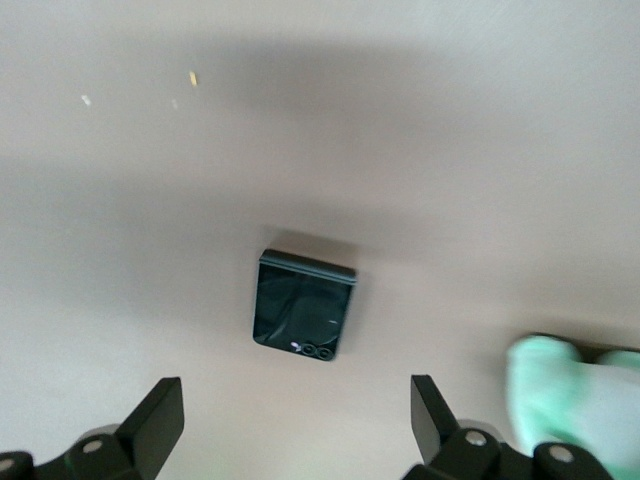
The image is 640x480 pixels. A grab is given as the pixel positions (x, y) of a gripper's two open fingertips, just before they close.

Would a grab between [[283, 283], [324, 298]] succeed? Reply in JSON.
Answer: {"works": false, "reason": "too_narrow"}

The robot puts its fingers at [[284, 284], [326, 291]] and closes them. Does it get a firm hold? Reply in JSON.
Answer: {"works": false, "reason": "too_narrow"}

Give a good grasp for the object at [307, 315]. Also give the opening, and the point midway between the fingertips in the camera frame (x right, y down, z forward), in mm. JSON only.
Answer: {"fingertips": [[247, 292], [358, 319]], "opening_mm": 90, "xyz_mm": [-16, 50, 305]}

